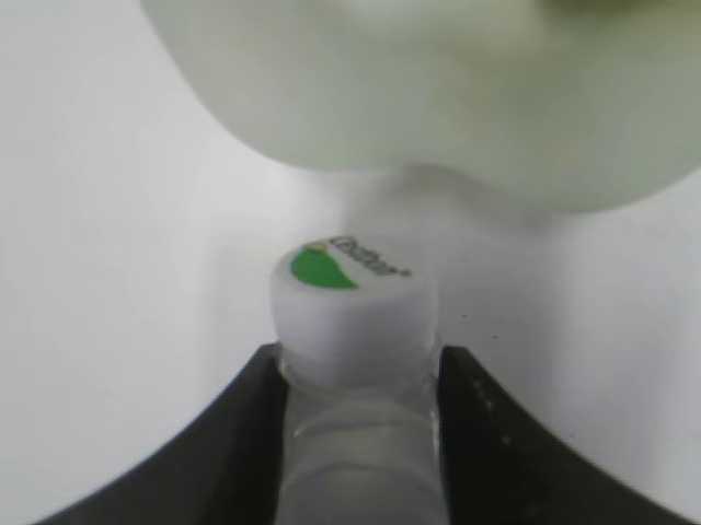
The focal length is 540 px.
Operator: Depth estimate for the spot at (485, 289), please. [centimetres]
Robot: Roughly 16.6 centimetres from the viewpoint.
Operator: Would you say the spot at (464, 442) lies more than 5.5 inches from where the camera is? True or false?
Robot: False.
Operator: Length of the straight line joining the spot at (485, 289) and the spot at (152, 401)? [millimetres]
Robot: I get 115 millimetres.
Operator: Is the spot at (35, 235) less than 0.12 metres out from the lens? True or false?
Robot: False.
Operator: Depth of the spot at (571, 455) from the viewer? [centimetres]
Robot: Estimated at 7.8 centimetres.
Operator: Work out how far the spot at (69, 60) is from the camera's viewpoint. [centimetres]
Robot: Its depth is about 16.1 centimetres.
